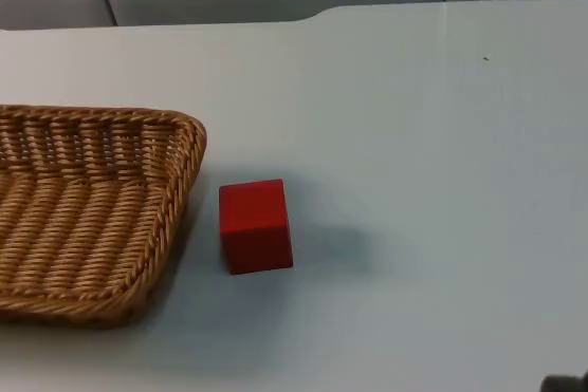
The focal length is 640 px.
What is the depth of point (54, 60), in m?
0.710
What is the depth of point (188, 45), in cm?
72.0
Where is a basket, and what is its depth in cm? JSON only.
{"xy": [97, 181], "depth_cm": 55.5}
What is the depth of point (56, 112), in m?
0.539
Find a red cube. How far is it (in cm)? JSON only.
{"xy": [252, 207], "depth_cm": 47.2}
